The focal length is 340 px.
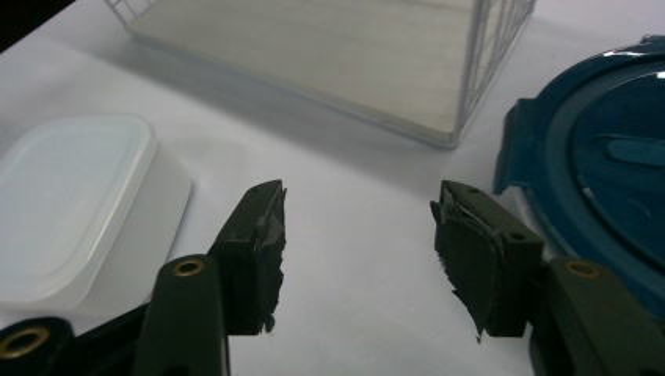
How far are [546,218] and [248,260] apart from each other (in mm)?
120

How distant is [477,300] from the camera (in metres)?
0.08

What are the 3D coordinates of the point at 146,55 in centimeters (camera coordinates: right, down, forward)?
(-20.5, -14.6, 37.4)

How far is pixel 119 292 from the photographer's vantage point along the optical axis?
19.5cm

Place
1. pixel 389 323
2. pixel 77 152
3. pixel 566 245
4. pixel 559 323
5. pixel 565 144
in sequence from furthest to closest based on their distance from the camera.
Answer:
pixel 77 152 > pixel 389 323 > pixel 565 144 > pixel 566 245 > pixel 559 323

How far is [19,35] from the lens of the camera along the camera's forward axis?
1.545 feet

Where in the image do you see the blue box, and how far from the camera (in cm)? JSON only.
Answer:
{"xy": [604, 157], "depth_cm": 15.0}

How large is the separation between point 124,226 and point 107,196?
19 mm

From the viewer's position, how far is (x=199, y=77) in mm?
334

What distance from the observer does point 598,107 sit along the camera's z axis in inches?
6.12

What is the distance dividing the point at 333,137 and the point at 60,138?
0.19 metres

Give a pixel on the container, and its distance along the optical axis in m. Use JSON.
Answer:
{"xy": [71, 195], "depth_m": 0.197}

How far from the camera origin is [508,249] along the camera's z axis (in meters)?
0.07

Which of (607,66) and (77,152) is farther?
(77,152)

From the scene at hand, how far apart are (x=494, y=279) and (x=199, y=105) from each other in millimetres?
302

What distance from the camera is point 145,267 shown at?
8.34 inches

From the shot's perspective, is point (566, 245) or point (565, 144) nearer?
point (566, 245)

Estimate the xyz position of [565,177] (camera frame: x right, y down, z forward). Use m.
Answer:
(0.098, -0.004, 0.142)

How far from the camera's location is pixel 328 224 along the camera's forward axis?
226 mm
